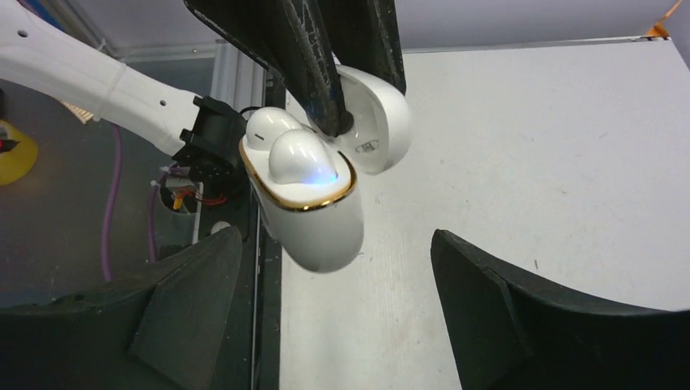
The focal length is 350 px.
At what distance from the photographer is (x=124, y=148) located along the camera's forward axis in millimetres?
566

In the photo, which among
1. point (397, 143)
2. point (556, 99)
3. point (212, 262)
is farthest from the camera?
point (556, 99)

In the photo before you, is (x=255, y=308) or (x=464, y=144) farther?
(x=464, y=144)

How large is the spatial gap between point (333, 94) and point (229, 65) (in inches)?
23.90

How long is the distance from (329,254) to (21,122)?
74.9 cm

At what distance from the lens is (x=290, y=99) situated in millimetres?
603

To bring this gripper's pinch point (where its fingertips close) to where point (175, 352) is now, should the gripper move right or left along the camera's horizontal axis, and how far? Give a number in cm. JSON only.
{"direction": "left", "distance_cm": 4.0}

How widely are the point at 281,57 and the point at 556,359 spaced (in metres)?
0.10

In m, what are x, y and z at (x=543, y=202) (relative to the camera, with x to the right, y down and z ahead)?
(0.295, 0.012, 0.514)

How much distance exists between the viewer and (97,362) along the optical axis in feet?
0.20

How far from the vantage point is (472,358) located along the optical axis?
10.5cm

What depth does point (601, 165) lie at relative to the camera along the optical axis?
537mm

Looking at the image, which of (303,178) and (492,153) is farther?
(492,153)

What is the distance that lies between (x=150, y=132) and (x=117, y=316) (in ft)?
1.20

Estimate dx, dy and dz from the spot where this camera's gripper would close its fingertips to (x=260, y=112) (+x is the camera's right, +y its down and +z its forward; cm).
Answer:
(-2.1, -4.2, -4.7)

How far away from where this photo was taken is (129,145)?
1.862ft

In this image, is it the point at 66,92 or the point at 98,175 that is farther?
the point at 98,175

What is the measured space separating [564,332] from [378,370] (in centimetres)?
41.2

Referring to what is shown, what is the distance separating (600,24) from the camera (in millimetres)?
664

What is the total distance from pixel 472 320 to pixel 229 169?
1.243 ft

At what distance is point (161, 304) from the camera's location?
84mm

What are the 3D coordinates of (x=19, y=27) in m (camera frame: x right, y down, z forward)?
(-0.281, -0.146, 0.305)

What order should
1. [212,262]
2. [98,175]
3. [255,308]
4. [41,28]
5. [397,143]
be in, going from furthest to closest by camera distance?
[98,175]
[255,308]
[41,28]
[212,262]
[397,143]

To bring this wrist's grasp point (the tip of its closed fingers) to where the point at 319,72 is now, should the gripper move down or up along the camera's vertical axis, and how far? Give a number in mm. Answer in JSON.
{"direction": "up", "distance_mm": 50}

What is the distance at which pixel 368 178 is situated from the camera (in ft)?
1.76

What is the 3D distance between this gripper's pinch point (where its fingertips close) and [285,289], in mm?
347

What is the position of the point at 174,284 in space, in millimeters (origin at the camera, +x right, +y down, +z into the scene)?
(-43, 23, 90)
